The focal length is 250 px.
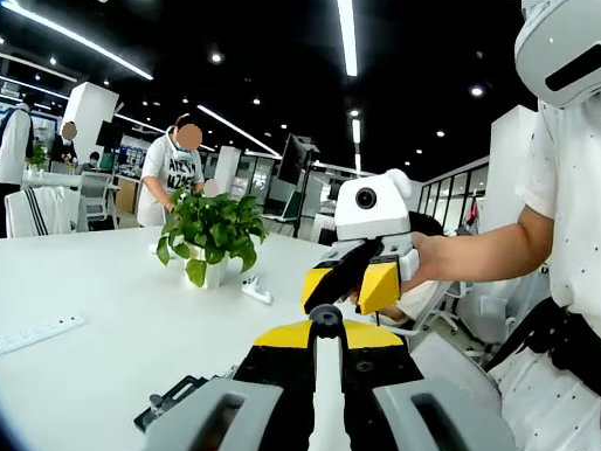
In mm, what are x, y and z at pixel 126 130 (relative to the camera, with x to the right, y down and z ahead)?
(-4592, -2376, 4906)

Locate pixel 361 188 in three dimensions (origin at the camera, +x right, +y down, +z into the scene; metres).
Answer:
(0.062, -0.037, 0.243)

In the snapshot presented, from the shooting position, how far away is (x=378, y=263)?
17.4cm

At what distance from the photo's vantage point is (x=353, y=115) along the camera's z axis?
3.77m

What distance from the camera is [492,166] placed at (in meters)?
2.20

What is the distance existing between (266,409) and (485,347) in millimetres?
2397

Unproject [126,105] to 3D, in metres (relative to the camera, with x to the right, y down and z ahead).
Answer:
(-4.419, -2.872, 4.483)

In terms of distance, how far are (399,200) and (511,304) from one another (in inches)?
82.05

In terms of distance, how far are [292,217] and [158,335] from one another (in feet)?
5.41

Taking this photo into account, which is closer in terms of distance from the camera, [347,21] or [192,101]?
[347,21]

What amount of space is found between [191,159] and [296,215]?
37.84 inches

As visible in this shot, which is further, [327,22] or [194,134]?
[327,22]

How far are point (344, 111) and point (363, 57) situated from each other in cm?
145.3

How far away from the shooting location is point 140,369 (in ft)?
0.99

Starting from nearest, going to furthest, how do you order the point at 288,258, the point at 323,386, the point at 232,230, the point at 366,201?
the point at 366,201
the point at 323,386
the point at 232,230
the point at 288,258

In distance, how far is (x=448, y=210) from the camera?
4.37 meters

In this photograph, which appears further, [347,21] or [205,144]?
[205,144]

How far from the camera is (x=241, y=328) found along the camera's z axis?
0.54m

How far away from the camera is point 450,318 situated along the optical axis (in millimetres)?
2116

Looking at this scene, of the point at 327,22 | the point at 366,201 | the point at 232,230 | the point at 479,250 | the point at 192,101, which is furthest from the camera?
the point at 192,101

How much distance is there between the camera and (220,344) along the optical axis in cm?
46.1

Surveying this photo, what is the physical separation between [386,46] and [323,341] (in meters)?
2.77

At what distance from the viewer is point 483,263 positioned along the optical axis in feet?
0.88
